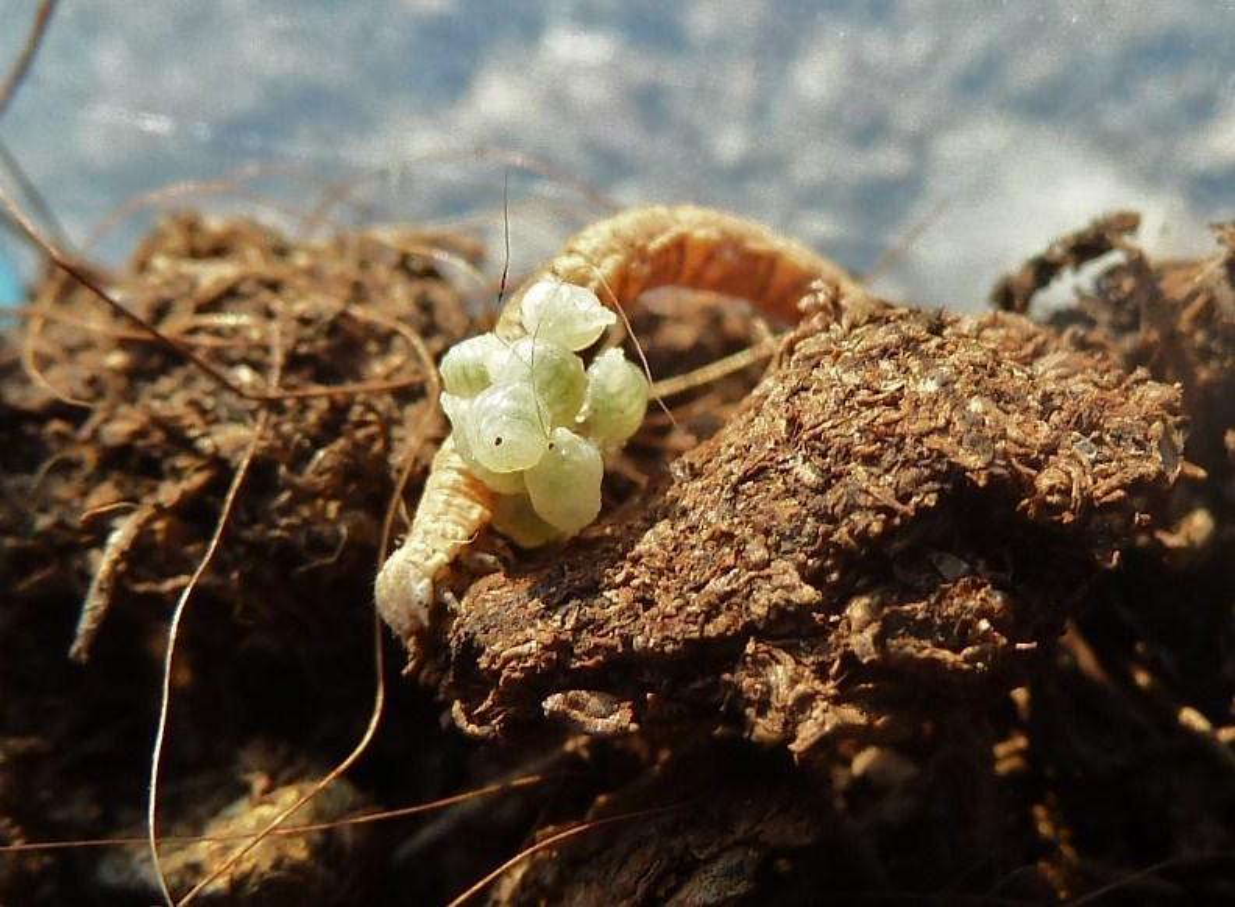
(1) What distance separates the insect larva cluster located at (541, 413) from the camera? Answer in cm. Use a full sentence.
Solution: Seen from the camera, the insect larva cluster located at (541, 413) lies at a depth of 2.9 centimetres.
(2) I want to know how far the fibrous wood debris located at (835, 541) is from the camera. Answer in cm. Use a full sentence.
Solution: The photo places the fibrous wood debris located at (835, 541) at a depth of 2.7 centimetres.
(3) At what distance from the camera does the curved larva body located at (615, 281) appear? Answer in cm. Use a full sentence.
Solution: From where the picture was taken, the curved larva body located at (615, 281) is about 3.5 centimetres away.
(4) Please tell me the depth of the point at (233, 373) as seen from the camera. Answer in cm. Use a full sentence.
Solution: Measured from the camera, the point at (233, 373) is 3.8 centimetres away.
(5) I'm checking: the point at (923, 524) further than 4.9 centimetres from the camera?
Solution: No
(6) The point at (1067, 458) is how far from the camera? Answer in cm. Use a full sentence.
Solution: From where the picture was taken, the point at (1067, 458) is about 2.7 centimetres away.
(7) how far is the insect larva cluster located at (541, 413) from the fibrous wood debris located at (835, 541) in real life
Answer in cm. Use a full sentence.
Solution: The vector from the fibrous wood debris located at (835, 541) to the insect larva cluster located at (541, 413) has a length of 0.7 centimetres.
